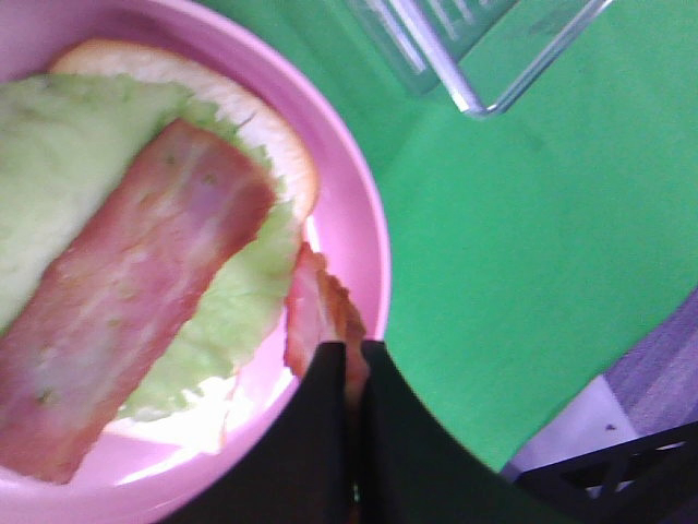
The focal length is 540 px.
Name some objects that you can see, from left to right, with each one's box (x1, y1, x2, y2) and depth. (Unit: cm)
- pink bowl: [0, 0, 390, 524], 21.2 cm
- green lettuce leaf: [0, 74, 298, 420], 16.0 cm
- bread slice: [50, 38, 318, 224], 19.2 cm

